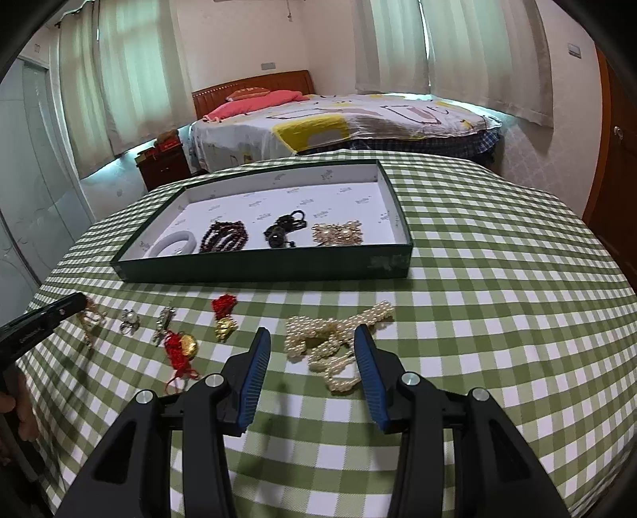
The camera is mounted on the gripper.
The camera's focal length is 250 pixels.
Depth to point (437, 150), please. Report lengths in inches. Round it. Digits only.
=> 32
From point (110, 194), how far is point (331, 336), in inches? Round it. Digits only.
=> 110
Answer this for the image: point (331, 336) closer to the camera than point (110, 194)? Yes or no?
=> Yes.
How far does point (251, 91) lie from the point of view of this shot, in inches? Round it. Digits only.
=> 69
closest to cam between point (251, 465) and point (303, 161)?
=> point (251, 465)
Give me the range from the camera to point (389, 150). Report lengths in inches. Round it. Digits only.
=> 28
